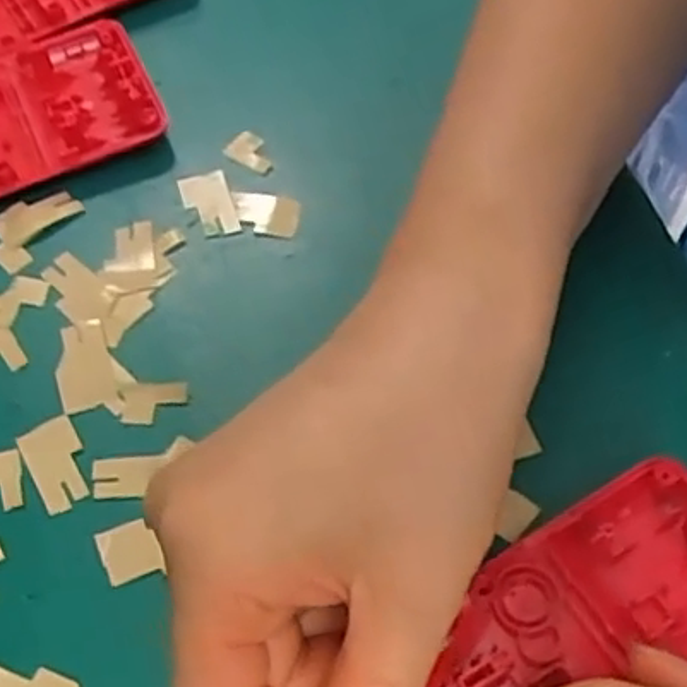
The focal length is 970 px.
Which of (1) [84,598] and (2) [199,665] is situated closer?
(2) [199,665]

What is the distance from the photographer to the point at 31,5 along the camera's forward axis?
1.191 feet

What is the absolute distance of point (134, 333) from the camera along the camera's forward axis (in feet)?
0.95

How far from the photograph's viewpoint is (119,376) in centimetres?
28.1

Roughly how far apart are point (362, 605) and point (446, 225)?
0.09 meters

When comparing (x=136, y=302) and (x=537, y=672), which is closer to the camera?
(x=537, y=672)

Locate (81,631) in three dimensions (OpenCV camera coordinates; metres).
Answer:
(-0.066, 0.072, 0.238)

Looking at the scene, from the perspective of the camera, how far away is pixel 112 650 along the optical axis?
23.5 centimetres

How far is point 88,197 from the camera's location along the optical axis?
320 millimetres

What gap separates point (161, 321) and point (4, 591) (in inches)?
3.58

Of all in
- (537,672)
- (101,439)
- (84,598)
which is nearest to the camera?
(537,672)

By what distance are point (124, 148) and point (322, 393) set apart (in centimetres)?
16.1

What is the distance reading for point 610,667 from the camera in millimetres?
222

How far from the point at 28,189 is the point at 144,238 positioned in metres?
0.04

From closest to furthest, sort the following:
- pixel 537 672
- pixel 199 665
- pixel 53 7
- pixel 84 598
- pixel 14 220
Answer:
pixel 199 665 → pixel 537 672 → pixel 84 598 → pixel 14 220 → pixel 53 7

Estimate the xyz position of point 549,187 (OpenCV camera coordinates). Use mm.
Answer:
(46, -35, 223)

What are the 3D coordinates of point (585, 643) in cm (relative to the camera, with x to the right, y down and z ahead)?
(5.7, 7.1, 22.6)

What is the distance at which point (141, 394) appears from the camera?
0.909ft

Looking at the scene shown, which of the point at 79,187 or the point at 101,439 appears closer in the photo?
the point at 101,439

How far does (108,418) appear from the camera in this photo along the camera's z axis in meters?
0.27

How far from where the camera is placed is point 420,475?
0.624 ft

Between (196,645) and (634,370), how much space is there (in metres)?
0.15

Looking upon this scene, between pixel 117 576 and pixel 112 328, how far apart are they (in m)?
0.08
